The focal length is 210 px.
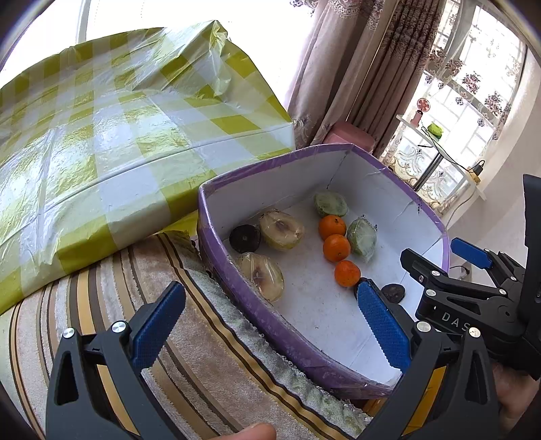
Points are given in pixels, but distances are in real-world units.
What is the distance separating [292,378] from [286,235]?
7.13 inches

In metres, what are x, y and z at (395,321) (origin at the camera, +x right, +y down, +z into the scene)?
(0.051, 0.040, 0.069)

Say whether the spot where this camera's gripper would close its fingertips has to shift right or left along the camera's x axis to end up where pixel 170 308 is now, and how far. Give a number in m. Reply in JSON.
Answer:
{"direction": "left", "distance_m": 0.050}

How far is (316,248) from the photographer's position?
313mm

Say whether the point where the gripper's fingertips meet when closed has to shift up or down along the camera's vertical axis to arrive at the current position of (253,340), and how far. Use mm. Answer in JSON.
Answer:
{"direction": "down", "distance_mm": 45}

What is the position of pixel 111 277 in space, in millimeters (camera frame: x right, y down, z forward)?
(-120, 39, 118)

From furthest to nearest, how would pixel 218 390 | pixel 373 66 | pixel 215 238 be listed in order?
pixel 373 66 → pixel 215 238 → pixel 218 390

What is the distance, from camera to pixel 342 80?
82.4cm

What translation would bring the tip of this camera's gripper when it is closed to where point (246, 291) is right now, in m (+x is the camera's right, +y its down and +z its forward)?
(-0.016, 0.009, 0.000)

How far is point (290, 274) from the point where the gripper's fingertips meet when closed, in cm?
14.9

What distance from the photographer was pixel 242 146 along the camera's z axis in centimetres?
24.1

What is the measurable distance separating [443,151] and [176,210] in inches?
45.74

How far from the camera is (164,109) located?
0.880 ft

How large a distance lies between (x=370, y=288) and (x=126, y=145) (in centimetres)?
27.9

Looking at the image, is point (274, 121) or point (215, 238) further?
point (274, 121)

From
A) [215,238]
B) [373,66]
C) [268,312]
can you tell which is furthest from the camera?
[373,66]

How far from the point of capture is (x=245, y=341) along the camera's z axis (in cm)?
12.3

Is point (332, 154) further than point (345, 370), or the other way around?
point (332, 154)

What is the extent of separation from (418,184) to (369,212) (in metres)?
1.183

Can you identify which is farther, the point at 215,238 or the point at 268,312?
the point at 215,238

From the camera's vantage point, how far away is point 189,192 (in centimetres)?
17.6

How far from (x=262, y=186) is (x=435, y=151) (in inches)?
68.97

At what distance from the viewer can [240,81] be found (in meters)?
0.289

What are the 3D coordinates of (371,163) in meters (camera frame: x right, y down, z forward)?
(0.179, -0.111, 0.337)

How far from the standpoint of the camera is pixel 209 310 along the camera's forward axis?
5.20 inches

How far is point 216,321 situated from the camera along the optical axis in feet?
0.416

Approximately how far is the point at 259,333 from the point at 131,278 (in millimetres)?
104
